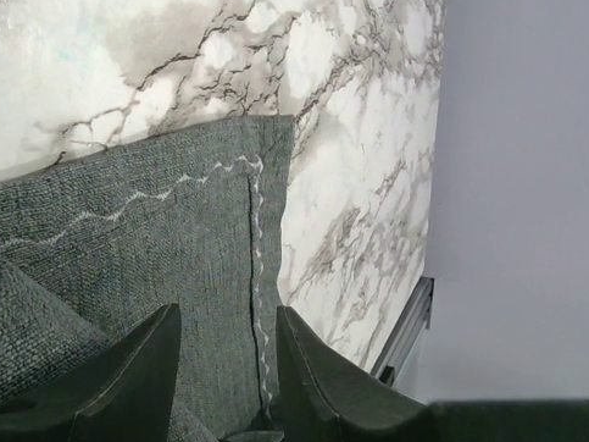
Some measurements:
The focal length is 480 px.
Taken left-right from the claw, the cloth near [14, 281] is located 49 mm to the left.
